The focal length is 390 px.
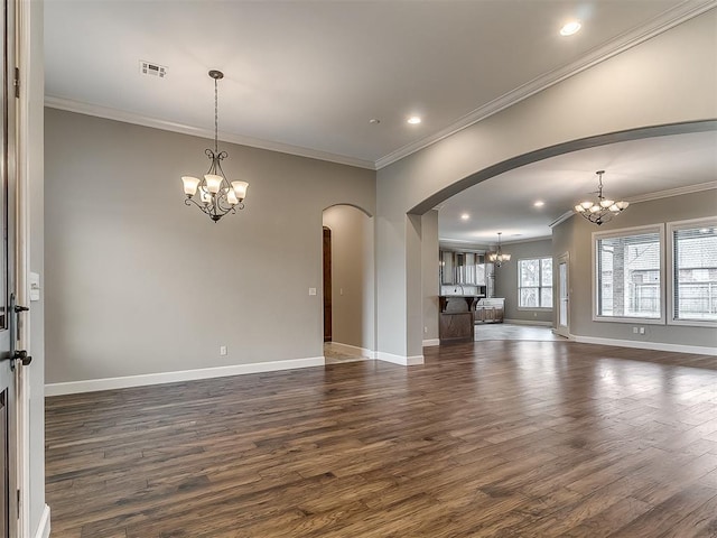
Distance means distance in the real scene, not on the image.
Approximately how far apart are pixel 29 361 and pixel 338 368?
4.67 metres

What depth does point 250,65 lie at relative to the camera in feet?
12.3

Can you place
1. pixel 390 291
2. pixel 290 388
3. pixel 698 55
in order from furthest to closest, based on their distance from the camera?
pixel 390 291, pixel 290 388, pixel 698 55

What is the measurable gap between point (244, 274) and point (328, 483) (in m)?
3.64

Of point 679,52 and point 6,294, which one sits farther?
point 679,52

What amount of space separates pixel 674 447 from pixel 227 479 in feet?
10.7

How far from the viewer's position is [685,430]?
3318 mm

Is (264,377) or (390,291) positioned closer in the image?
(264,377)

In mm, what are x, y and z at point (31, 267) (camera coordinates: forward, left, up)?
(1674, 1404, 7)

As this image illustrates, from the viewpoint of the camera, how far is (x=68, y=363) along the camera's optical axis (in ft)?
14.4

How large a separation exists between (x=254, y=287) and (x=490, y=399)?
341 centimetres

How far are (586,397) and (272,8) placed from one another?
4.90m

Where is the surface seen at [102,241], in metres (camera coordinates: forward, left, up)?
(4.64, 3.05, 0.33)

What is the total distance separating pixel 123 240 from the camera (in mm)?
4762

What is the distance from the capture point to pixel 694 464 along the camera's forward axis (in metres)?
2.68

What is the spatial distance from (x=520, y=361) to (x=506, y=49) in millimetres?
4954

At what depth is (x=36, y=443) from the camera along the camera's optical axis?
1734mm

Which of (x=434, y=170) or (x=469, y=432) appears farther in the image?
(x=434, y=170)

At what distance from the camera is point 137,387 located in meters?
4.70

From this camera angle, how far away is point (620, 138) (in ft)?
11.3

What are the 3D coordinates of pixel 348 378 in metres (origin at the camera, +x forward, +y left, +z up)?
(5.21, 0.13, -1.46)

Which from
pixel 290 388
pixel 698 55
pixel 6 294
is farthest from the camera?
pixel 290 388

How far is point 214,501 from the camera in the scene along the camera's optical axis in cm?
219
